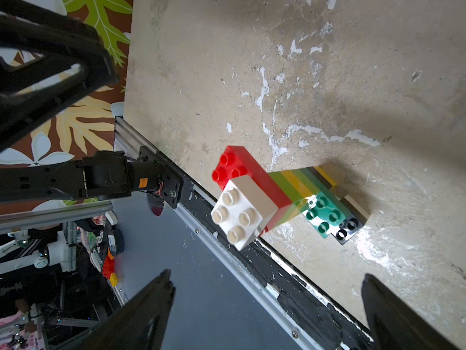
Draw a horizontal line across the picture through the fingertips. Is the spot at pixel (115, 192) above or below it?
Above

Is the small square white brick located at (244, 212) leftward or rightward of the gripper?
Left

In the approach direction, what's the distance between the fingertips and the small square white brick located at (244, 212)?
33 millimeters

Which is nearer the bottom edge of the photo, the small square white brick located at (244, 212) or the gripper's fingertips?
The gripper's fingertips

